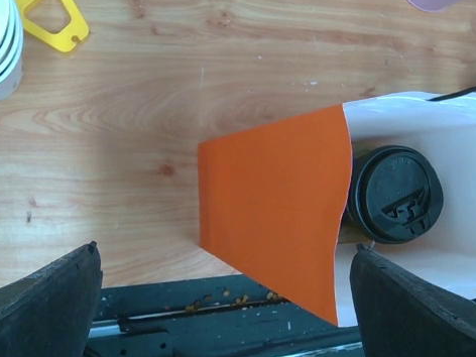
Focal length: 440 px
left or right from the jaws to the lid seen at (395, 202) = right
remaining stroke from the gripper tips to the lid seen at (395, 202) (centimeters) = 16.1
